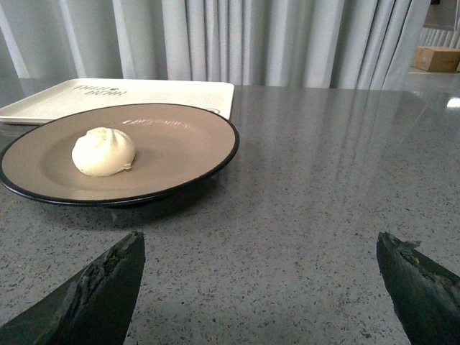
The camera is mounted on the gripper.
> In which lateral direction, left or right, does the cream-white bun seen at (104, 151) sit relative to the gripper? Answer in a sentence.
In the photo, the cream-white bun seen at (104, 151) is found to the left of the gripper.
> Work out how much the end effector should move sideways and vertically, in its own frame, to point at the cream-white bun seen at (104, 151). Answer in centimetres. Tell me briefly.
Go 12.4 cm left and 4.2 cm down.
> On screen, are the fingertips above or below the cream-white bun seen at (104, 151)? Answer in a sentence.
The fingertips appear below the cream-white bun seen at (104, 151) in the shot.
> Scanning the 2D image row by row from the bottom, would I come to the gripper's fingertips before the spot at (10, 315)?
No.
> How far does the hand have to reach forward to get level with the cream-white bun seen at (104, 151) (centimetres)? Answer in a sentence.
Along where the gripper points, the separation between its tips and the cream-white bun seen at (104, 151) is 16.2 cm.
